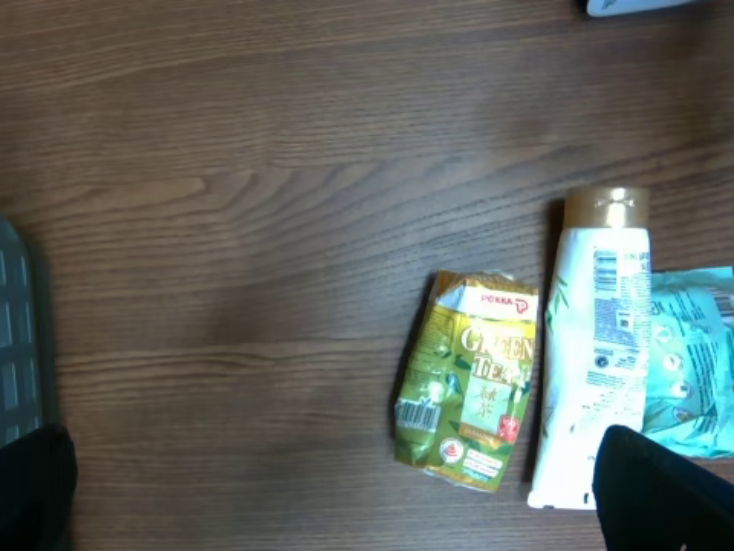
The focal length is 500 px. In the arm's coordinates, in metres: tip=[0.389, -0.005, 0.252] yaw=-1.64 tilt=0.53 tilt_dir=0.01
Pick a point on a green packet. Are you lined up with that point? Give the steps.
Green packet: pixel (462, 403)
Spot straight below the gripper: (339, 353)
Gap right in the image ≈ 0.078 m
Gap up in the image ≈ -0.028 m
Image right, in the arm's axes = (cos(yaw), sin(yaw)) = (cos(-1.64), sin(-1.64)) = (-0.069, -0.998)
Image up, in the arm's axes = (-sin(yaw), cos(yaw)) = (0.998, -0.069)
Move = gap right × image right + gap up × image up = 0.078 × (-0.069, -0.998) + (-0.028) × (0.998, -0.069) = (-0.033, -0.076) m
New position = tip + move = (0.389, -0.005) + (-0.033, -0.076) = (0.356, -0.081) m
Length of the move = √((-0.033)² + (-0.076)²) = 0.083 m
Lined up (within 0.02 m)? 0.083 ≥ 0.02, so no
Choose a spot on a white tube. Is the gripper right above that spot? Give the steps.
White tube: pixel (597, 314)
Spot straight below the gripper: (339, 353)
Gap right in the image ≈ 0.162 m
Gap up in the image ≈ 0.029 m
Image right, in the arm's axes = (cos(yaw), sin(yaw)) = (cos(-1.64), sin(-1.64)) = (-0.069, -0.998)
Image up, in the arm's axes = (-sin(yaw), cos(yaw)) = (0.998, -0.069)
Move = gap right × image right + gap up × image up = 0.162 × (-0.069, -0.998) + 0.029 × (0.998, -0.069) = (0.018, -0.164) m
New position = tip + move = (0.389, -0.005) + (0.018, -0.164) = (0.407, -0.169) m
Length of the move = √(0.018² + (-0.164)²) = 0.165 m
Lined up (within 0.02 m)? 0.165 ≥ 0.02, so no
